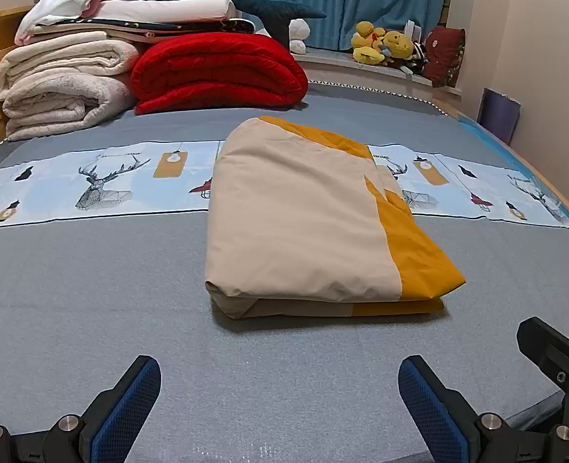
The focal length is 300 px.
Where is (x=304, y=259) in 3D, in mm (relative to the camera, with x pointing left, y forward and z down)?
(-20, 302, 28)

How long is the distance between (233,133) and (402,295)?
0.398m

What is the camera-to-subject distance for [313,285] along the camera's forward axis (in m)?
0.288

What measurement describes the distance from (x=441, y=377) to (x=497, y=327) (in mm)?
139

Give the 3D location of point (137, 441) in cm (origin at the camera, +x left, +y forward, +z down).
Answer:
(13.3, 19.9, 18.3)

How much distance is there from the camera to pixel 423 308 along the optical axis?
0.331 metres

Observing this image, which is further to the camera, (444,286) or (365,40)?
(365,40)

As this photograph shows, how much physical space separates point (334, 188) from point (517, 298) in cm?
35.0

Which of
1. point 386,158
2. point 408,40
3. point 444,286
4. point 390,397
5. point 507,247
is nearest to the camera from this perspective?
point 390,397

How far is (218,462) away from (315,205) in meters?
0.309

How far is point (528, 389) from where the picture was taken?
9.89 inches

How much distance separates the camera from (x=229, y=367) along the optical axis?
0.275 metres

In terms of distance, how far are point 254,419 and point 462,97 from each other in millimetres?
1804

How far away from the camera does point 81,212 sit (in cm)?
46.0

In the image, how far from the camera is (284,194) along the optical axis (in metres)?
0.392

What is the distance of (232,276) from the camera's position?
11.06 inches

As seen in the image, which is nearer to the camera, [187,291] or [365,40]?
[187,291]

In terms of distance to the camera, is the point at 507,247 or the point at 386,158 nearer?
the point at 507,247

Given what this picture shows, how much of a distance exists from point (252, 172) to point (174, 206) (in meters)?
0.156

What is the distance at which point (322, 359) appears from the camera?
289mm

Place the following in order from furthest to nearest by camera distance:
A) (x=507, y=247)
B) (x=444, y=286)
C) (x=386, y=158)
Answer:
(x=386, y=158) > (x=507, y=247) > (x=444, y=286)

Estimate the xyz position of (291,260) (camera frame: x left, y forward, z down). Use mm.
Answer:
(-7, 298, 28)

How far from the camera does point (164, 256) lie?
392 millimetres
